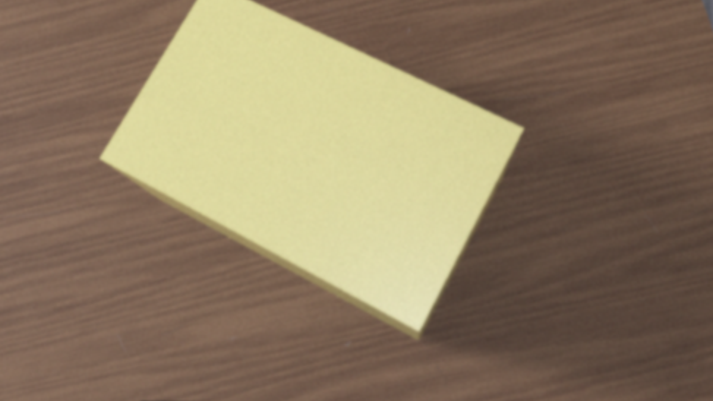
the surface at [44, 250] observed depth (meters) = 0.226
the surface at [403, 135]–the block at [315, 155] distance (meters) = 0.021
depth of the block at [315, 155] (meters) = 0.180
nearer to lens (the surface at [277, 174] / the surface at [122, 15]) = surface at [277, 174]
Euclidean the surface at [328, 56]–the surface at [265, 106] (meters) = 0.019
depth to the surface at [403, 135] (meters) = 0.179
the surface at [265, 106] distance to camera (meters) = 0.183
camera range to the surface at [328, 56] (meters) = 0.185
